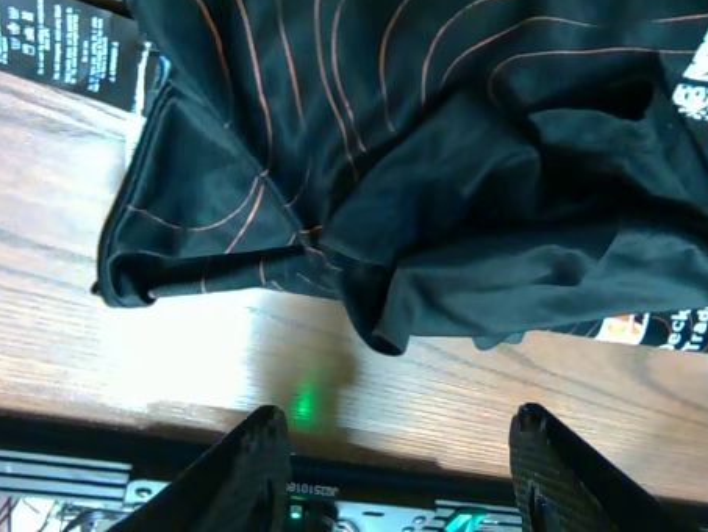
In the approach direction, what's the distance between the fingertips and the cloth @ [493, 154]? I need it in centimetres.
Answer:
8.7 centimetres
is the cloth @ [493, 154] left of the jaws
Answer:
no
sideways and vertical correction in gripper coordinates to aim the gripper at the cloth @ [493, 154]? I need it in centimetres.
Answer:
3.0 centimetres right; 2.9 centimetres up
